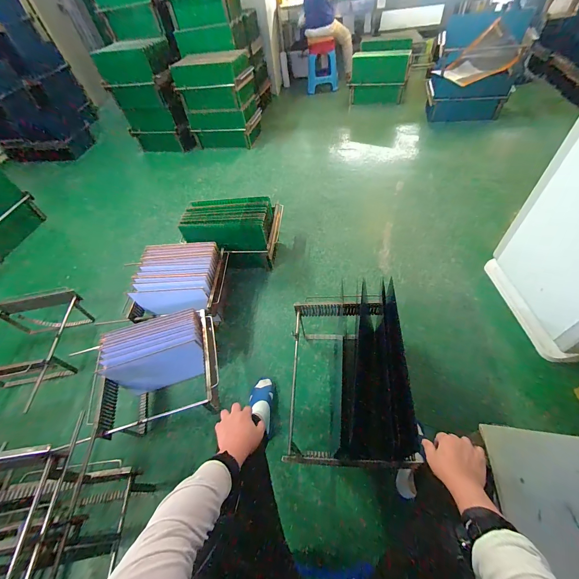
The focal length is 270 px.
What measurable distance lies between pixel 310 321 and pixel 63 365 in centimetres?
132.6

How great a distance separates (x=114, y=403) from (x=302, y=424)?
0.787 m

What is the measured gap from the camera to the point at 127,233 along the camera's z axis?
2302mm

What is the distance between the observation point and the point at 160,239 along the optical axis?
248.1 cm

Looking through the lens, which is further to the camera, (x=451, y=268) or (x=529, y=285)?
(x=451, y=268)

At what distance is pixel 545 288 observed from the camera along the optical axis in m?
1.248

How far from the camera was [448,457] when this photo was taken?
0.547m

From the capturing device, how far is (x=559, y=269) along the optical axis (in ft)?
3.899

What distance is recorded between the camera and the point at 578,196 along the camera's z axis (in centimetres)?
108.3

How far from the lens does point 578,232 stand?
1.103m

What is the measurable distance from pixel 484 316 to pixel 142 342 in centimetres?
168.0

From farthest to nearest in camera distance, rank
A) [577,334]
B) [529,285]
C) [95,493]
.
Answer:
1. [529,285]
2. [577,334]
3. [95,493]

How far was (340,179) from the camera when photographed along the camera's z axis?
7.999 ft

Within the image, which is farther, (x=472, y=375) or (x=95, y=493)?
(x=472, y=375)

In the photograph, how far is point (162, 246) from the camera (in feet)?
5.110

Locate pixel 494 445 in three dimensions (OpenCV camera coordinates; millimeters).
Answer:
(443, 336, 574)

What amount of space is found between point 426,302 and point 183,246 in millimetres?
1423

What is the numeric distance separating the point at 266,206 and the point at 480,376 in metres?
1.404

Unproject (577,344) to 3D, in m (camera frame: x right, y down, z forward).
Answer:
(1.229, 0.233, 1.138)

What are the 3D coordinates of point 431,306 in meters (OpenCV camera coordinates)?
(0.803, 0.097, 1.517)

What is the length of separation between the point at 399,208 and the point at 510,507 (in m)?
1.954

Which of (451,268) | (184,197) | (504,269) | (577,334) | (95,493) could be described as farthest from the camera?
(184,197)

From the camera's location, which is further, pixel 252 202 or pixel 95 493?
pixel 252 202
